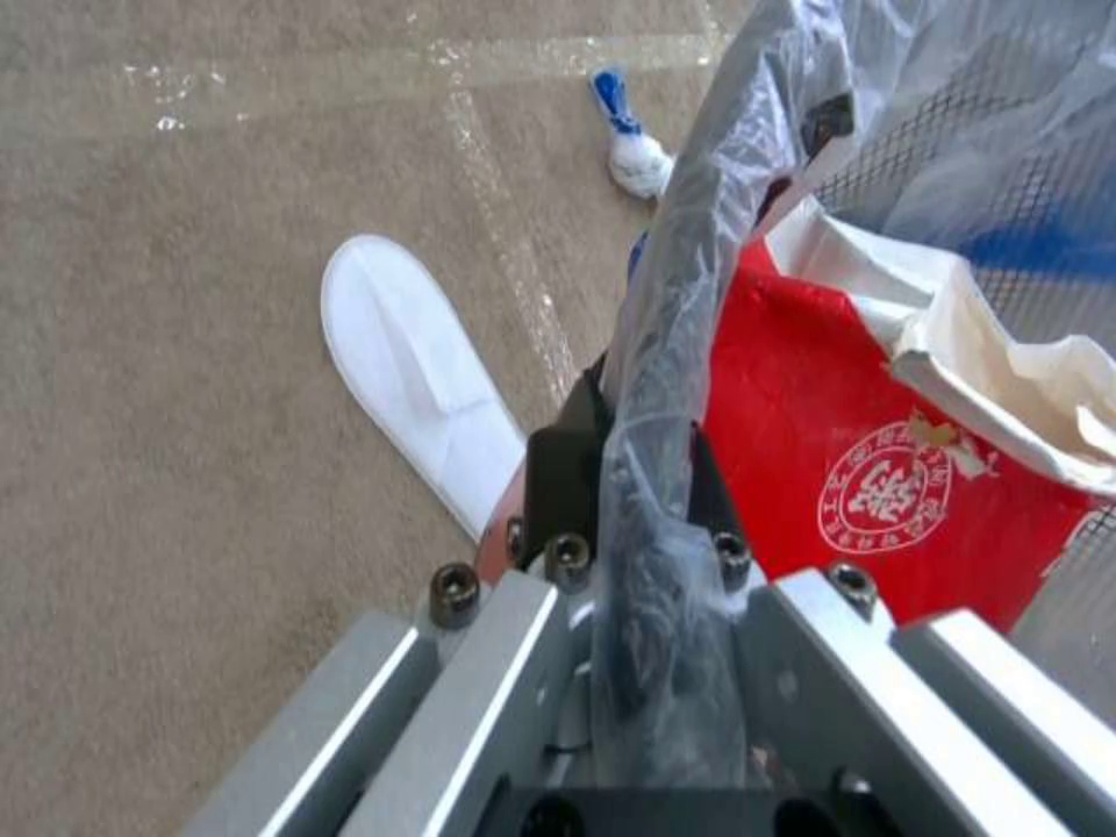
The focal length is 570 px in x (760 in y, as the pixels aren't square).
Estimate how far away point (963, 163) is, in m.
0.159
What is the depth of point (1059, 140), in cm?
14.9
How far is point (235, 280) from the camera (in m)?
0.421
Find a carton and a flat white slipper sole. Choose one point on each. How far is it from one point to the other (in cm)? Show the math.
Carton: at (859, 467), depth ≈ 15.4 cm
Flat white slipper sole: at (413, 374), depth ≈ 47.6 cm
Gap across the image ≈ 20.6 cm
Depth gap = 47.6 - 15.4 = 32.2 cm
Distance = √(gap across the image² + depth gap²) = √(20.6² + 32.2²) = 38.2 cm
